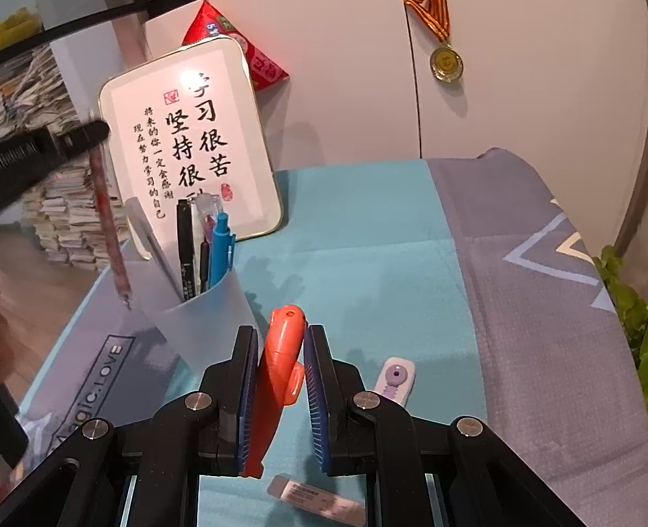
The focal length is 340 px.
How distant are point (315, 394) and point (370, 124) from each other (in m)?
0.603

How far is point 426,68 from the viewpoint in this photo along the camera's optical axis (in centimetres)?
50.5

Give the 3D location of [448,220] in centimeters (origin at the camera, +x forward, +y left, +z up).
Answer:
(35.6, -13.8, 4.5)

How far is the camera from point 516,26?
15.88 inches

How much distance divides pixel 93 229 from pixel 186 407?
1.320 m

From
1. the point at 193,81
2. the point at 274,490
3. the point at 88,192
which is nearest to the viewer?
the point at 274,490

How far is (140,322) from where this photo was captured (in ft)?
1.031

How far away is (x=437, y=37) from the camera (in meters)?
0.443

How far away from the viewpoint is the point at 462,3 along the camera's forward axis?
40.4 centimetres

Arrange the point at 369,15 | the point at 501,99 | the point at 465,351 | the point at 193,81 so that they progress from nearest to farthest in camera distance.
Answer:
the point at 465,351 < the point at 193,81 < the point at 369,15 < the point at 501,99

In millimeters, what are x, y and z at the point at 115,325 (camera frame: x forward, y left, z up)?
(312, 221, -71)

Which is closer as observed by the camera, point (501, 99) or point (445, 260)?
point (445, 260)

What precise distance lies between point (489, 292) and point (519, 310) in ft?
0.108

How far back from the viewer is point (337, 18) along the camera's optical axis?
470mm

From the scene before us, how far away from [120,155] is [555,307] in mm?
490

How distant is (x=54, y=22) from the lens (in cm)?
43.3

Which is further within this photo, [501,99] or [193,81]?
[501,99]

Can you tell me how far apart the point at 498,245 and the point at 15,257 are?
8.105ft

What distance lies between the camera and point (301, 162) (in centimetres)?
69.0

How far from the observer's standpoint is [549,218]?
32.7cm

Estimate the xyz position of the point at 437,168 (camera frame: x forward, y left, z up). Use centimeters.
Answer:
(43.9, -15.9, 12.8)

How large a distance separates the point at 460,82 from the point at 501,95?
0.083 meters

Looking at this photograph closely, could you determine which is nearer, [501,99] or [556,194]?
[501,99]
